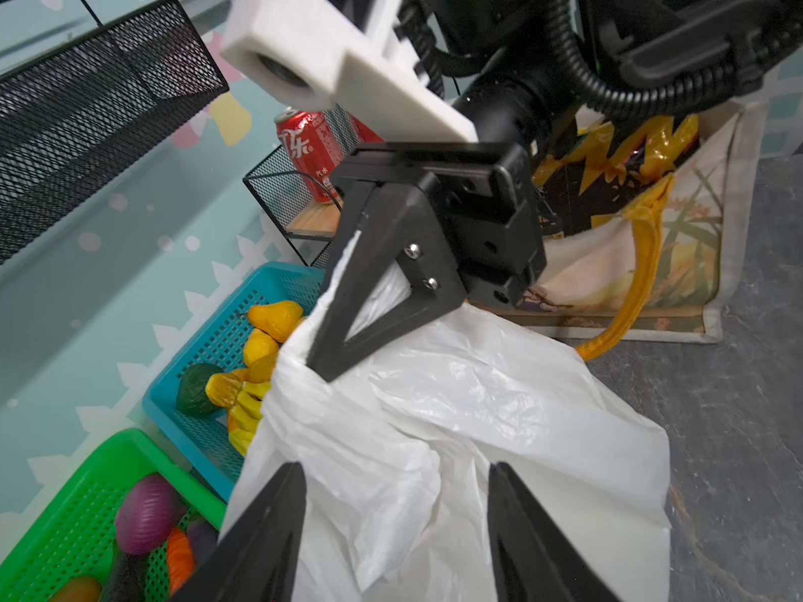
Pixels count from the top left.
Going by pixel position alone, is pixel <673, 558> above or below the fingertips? below
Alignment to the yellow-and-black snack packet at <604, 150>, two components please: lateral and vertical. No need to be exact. right: 169 millimetres; up: 61 millimetres
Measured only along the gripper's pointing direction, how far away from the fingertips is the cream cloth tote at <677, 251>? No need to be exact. about 193 millimetres
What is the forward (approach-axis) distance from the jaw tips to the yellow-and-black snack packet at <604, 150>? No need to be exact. about 219 millimetres
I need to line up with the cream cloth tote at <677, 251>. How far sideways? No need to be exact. right: 233 millimetres
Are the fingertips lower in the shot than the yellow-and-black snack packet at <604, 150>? yes
